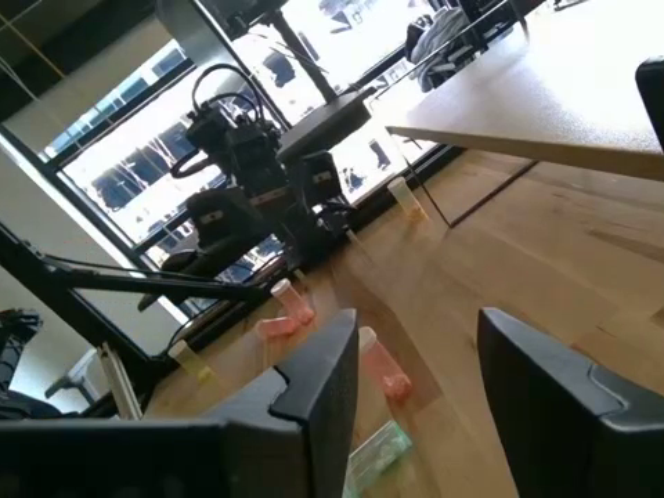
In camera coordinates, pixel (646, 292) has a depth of 0.28 m.
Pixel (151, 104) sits 3.40 m from the camera.
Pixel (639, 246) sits 0.32 m from the camera.
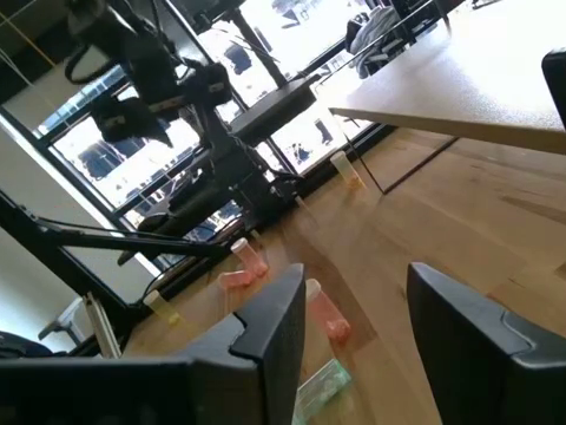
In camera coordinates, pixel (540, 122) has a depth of 0.15 m.
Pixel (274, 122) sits 1.13 m from the camera.
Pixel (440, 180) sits 0.48 m from the camera.
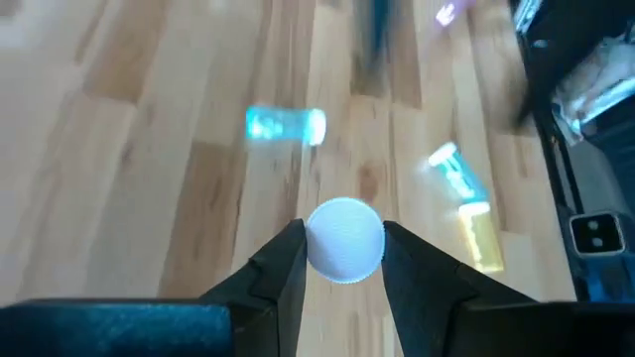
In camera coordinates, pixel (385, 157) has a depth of 0.31 m.
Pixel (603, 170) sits 2.08 m from the camera.
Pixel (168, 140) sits 0.24 m from the camera.
